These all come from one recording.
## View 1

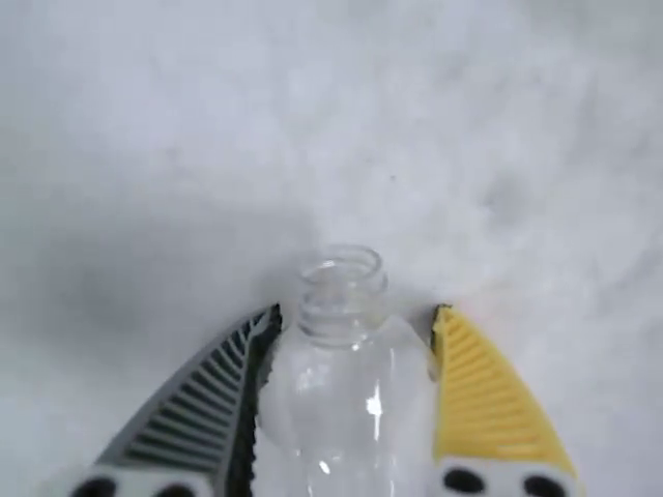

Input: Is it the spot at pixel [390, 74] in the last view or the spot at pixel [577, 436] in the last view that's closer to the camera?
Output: The spot at pixel [390, 74] in the last view.
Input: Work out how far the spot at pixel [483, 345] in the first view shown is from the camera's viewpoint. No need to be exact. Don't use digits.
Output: Eleven centimetres.
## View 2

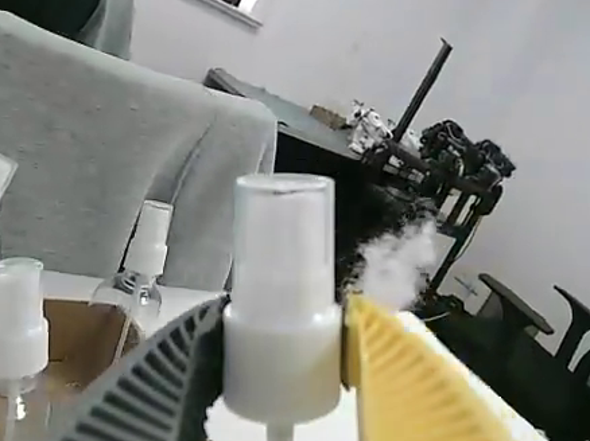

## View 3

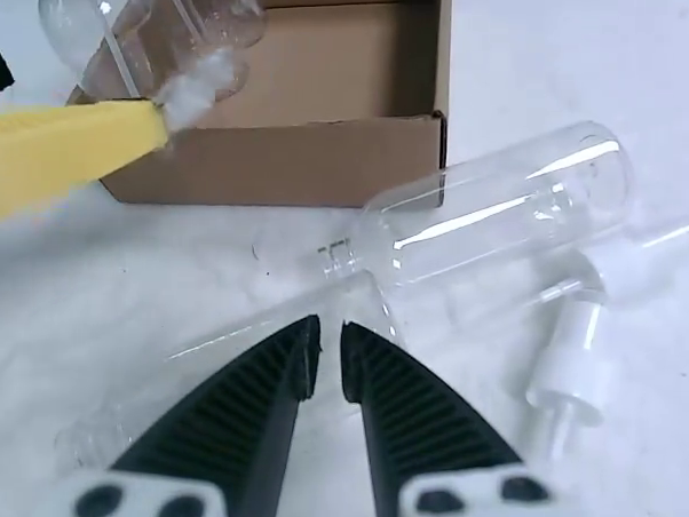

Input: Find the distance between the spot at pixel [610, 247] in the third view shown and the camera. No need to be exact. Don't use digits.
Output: Nineteen centimetres.
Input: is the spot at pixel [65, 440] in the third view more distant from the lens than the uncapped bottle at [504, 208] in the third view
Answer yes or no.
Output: No.
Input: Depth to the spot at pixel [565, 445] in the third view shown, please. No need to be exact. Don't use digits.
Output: Seventeen centimetres.
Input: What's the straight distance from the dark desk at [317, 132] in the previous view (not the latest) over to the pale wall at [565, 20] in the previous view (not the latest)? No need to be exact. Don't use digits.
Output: One hundred thirty-one centimetres.
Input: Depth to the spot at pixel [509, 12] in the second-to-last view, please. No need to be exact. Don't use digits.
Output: Two hundred seventy-seven centimetres.
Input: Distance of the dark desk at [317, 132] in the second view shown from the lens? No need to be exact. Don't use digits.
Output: Two hundred thirteen centimetres.
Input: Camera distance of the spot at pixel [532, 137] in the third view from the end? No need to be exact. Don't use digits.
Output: Eleven centimetres.
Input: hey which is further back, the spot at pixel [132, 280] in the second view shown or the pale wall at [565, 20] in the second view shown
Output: The pale wall at [565, 20] in the second view shown.
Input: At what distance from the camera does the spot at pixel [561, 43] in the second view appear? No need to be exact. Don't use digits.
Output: Two hundred fifty-nine centimetres.
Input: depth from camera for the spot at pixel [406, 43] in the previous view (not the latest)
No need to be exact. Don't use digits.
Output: Two hundred fifty-eight centimetres.
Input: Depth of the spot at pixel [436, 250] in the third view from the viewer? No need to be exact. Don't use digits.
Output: Twenty-one centimetres.
